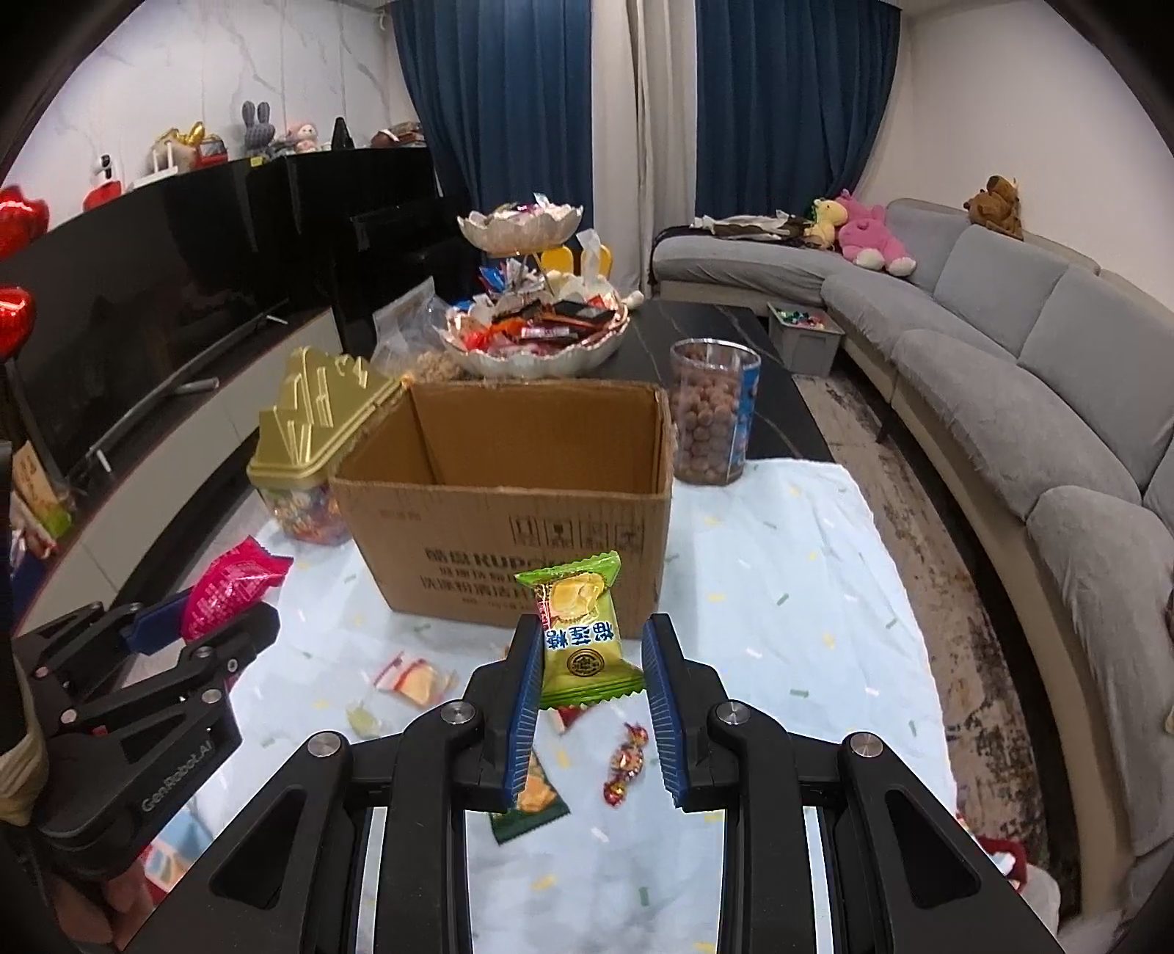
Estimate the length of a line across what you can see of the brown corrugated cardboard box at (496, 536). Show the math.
Actual size ≈ 20.6 cm
Edges: (489, 623), (511, 382)
Apparent size = √((511 − 489)² + (623 − 382)²) = 242 px
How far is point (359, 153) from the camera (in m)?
1.48
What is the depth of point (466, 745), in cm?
6.9
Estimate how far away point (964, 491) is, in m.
0.81
